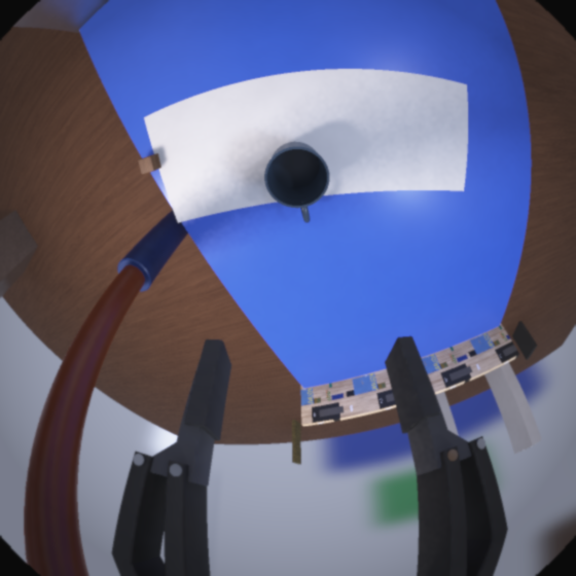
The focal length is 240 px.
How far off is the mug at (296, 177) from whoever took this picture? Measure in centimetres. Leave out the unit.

33.4

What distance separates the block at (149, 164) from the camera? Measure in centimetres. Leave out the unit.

28.8

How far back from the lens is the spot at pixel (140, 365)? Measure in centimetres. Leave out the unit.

224.6

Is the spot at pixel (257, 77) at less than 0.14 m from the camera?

no

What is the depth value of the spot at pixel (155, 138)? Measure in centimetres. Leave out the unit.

28.4

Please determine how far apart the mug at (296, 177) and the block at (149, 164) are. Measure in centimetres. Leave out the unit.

23.4

